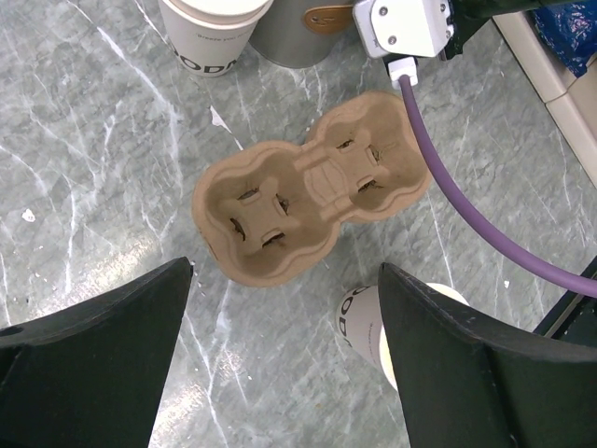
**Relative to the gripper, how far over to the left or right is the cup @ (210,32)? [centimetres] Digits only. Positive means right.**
-5.5

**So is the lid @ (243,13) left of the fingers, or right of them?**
left

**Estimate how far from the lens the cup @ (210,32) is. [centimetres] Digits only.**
24.3

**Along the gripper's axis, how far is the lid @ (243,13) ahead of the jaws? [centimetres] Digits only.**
16.7

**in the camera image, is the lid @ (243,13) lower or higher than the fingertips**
higher

